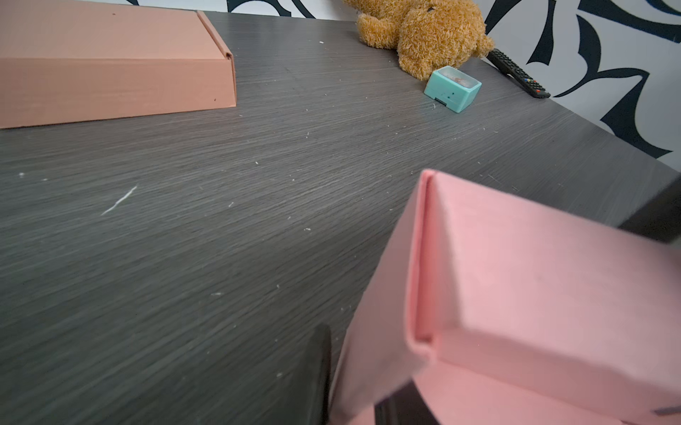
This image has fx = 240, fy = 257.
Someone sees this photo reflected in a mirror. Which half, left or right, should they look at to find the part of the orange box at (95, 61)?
Right.
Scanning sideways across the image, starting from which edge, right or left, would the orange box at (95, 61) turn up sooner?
Left.
